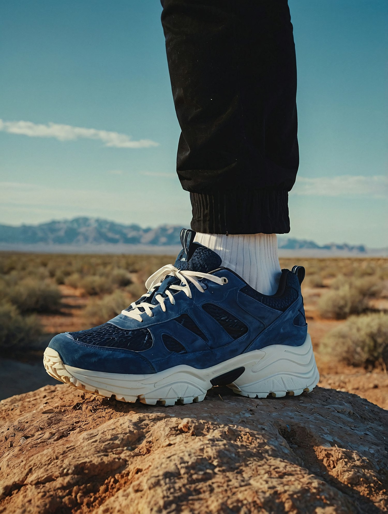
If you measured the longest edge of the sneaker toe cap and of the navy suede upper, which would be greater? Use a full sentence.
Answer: The bigger of the two, the sneaker toe cap or the navy suede upper, is the navy suede upper.
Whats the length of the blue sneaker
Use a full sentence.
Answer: The longest visible dimension of the blue sneaker is 288 millimetres.
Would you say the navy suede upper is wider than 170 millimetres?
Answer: no
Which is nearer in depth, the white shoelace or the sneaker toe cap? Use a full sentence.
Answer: The white shoelace and the sneaker toe cap differ in depth, and the closer of them is the sneaker toe cap.
